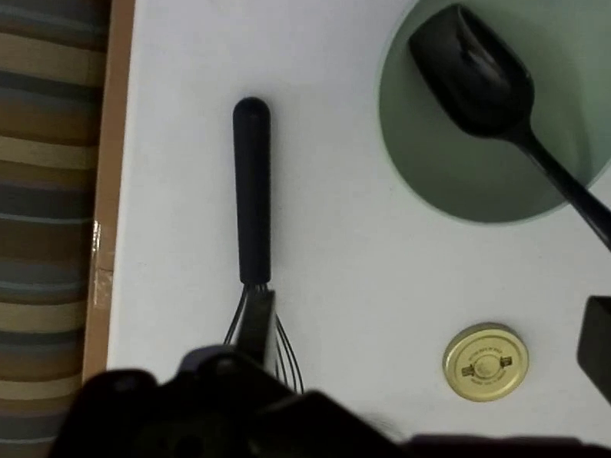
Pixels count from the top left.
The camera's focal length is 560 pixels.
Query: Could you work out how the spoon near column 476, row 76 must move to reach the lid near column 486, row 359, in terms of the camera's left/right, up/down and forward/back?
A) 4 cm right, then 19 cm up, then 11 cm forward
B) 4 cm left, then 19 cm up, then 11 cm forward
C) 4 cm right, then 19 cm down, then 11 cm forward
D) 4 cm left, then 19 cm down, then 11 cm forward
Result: C)
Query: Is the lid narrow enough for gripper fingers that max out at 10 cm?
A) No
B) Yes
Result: B)
